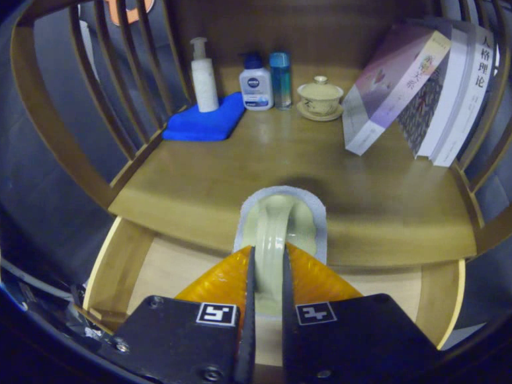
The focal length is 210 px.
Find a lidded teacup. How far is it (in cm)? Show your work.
Pixel: (319, 97)
Opposite edges: (299, 98), (341, 98)
Apparent size = 341 − 299 = 42 px
True size ≈ 7.0 cm
Distance = focal length × true size ÷ apparent size = 210 × 7.0 ÷ 42 = 35.0 cm
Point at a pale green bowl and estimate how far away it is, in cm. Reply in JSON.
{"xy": [275, 228], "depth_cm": 12.9}
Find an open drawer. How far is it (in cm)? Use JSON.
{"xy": [172, 265], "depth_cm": 29.7}
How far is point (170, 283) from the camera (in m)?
0.272
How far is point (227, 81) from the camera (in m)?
0.421
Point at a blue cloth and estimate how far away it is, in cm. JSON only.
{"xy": [206, 121], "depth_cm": 36.3}
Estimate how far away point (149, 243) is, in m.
0.320
